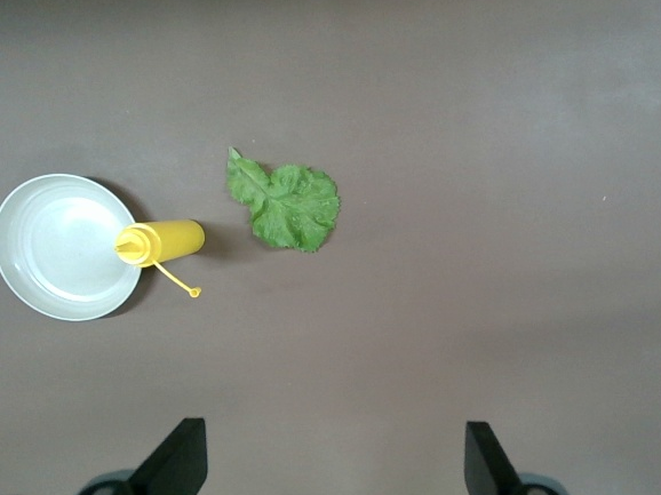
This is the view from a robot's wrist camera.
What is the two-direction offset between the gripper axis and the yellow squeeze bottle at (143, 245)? left by 22.1 cm, then up by 5.1 cm
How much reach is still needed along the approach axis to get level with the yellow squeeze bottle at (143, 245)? roughly 30.5 cm
